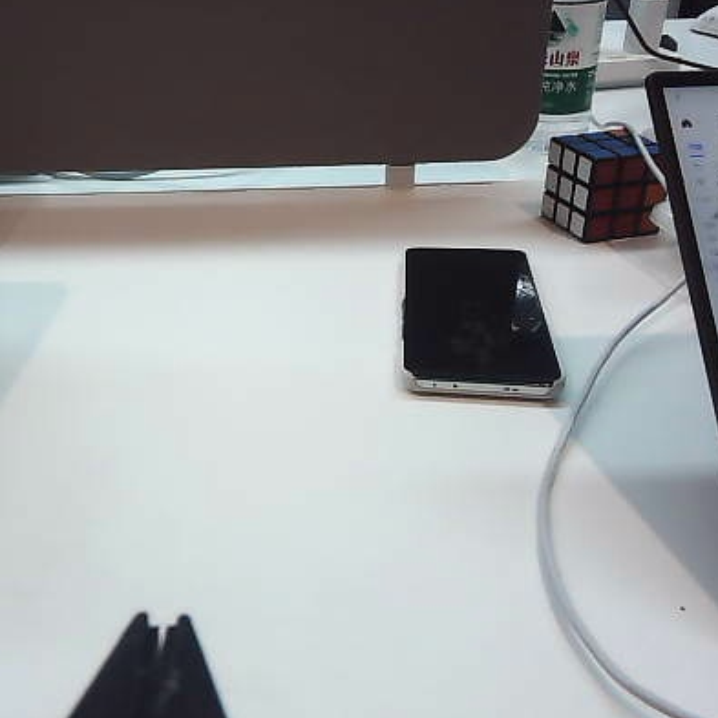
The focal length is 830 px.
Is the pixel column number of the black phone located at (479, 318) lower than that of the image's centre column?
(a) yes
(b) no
b

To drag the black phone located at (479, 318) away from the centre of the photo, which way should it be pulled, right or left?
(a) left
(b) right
b

